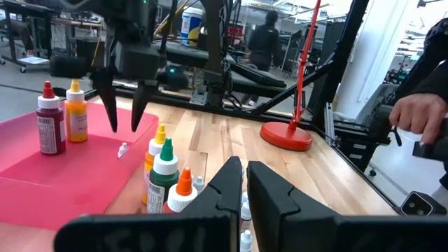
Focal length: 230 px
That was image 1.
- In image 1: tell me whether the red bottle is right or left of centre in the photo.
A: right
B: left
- B: left
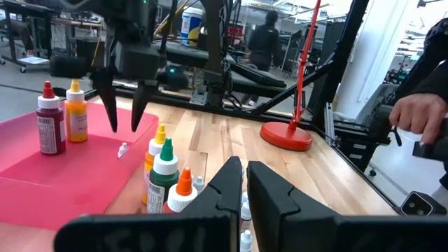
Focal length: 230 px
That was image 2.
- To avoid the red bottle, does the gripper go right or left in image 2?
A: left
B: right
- B: right
